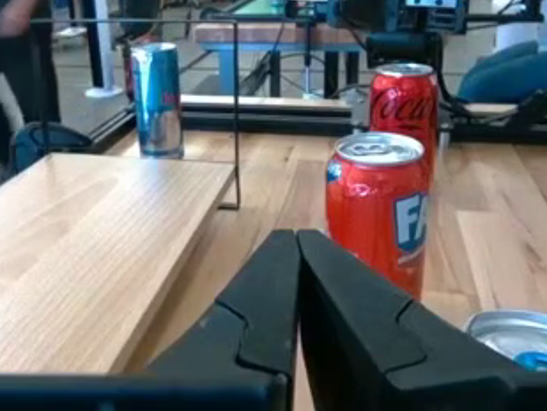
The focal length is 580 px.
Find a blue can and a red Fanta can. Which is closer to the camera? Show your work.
Blue can: at (156, 100), depth ≈ 64.6 cm
Red Fanta can: at (379, 209), depth ≈ 33.4 cm
Depths: 33.4 < 64.6
Answer: red Fanta can
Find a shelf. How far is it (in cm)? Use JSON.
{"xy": [50, 259], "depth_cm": 39.0}
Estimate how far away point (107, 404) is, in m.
0.04
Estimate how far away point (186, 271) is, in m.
0.45
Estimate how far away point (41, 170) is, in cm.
54.2
